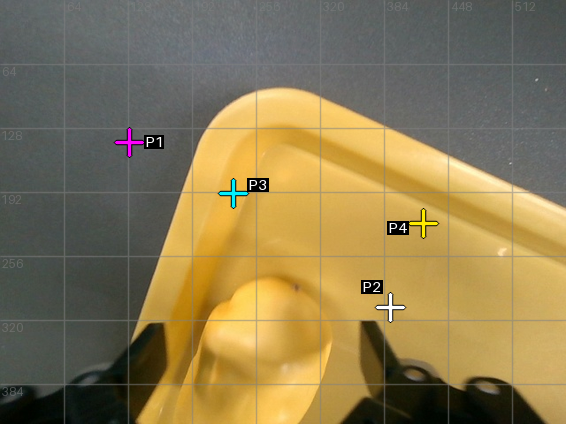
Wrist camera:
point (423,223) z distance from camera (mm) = 171
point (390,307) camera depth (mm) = 183
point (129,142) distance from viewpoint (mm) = 169
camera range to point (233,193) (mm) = 161
